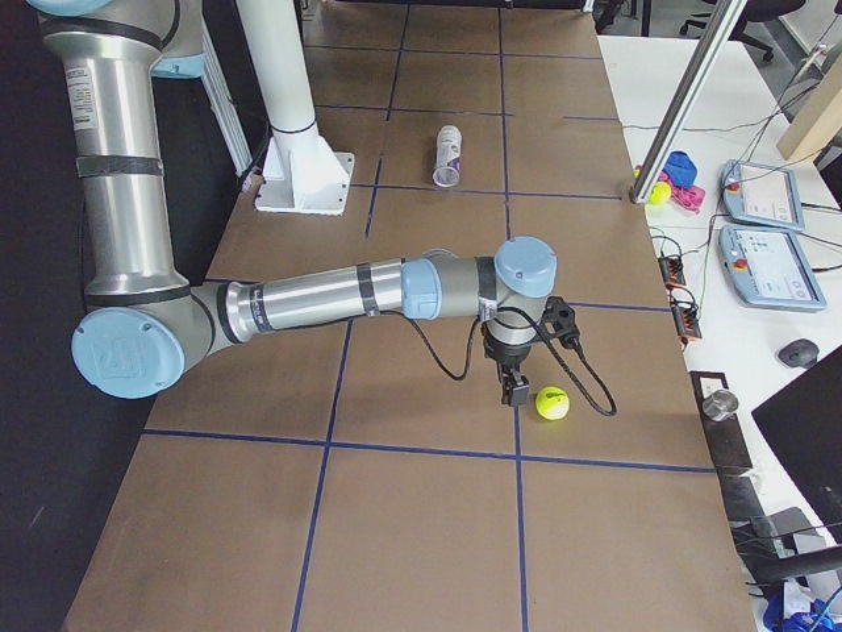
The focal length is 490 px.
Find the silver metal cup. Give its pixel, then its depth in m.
(721, 404), 1.083 m
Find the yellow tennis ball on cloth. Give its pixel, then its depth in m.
(661, 192), 1.551 m
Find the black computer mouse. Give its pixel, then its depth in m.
(801, 353), 1.237 m
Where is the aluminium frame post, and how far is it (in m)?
(679, 117), 1.199 m
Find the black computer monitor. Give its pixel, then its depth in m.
(801, 423), 0.891 m
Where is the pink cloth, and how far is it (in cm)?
(693, 196), 157.9 cm
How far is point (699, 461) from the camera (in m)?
0.998
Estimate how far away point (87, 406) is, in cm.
98.7
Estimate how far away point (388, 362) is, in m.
1.130
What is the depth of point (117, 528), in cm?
92.9
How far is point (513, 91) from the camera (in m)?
1.778
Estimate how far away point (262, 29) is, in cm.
106.1
